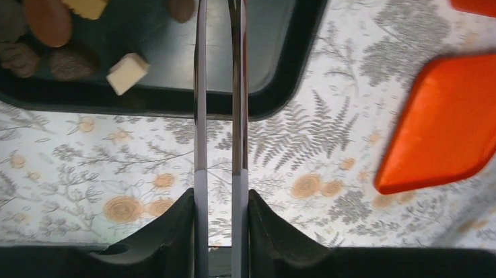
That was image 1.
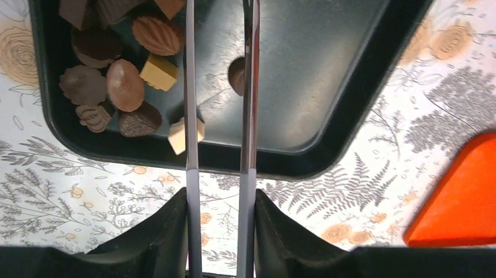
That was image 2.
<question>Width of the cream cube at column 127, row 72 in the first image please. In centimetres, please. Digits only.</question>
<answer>1.9</answer>
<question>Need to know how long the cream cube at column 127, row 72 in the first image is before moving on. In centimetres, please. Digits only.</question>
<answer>3.0</answer>
